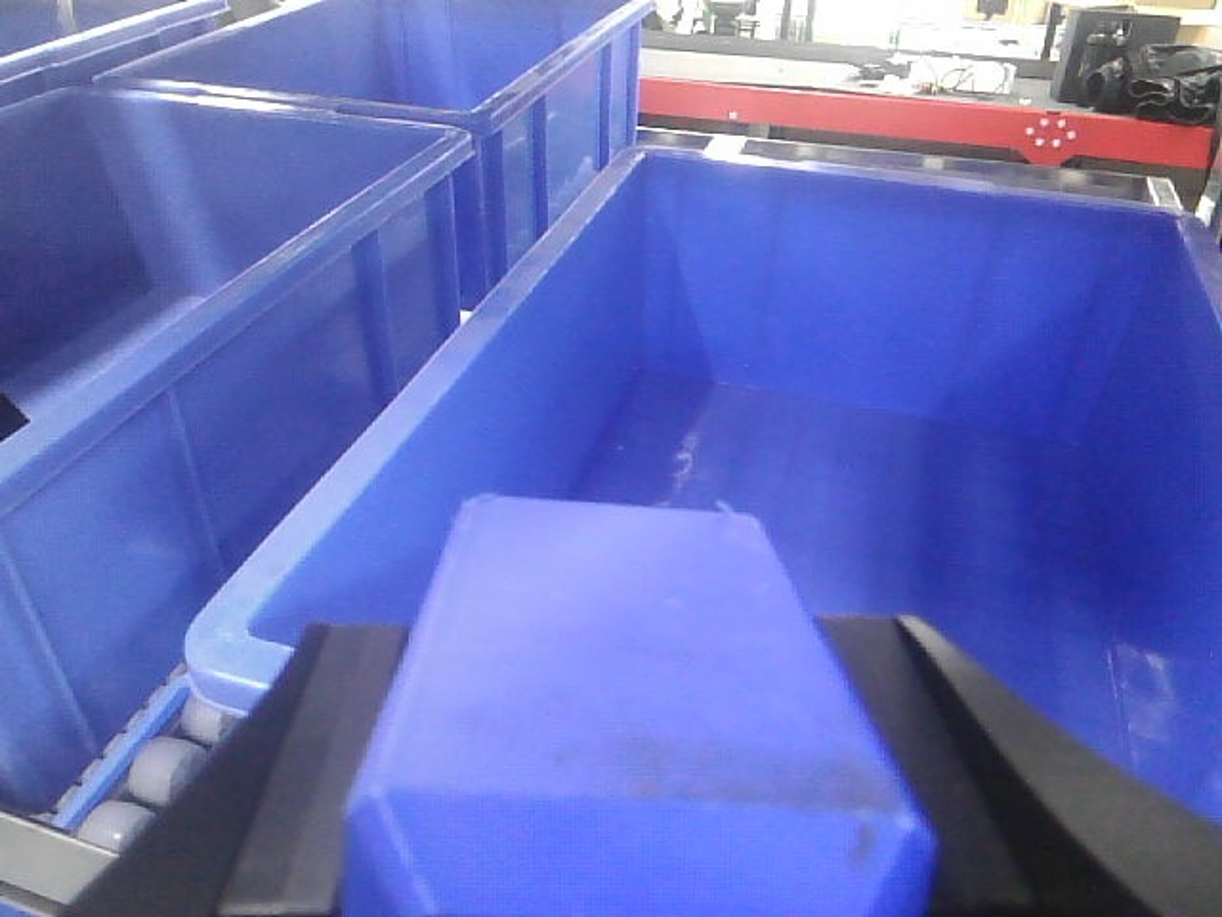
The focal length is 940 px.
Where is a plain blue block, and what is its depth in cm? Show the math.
Pixel: (625, 730)
Endpoints: (384, 707), (858, 707)
Size in pixels = 858 - 384 = 474 px
Physical size ≈ 3.8 cm
Depth = focal length × physical size / size in pixels = 940 × 3.8 / 474 = 7.5 cm
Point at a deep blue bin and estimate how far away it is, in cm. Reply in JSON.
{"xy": [951, 381], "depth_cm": 64.2}
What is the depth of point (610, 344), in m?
0.612
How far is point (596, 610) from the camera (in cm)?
8.8
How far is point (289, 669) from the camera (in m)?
0.094
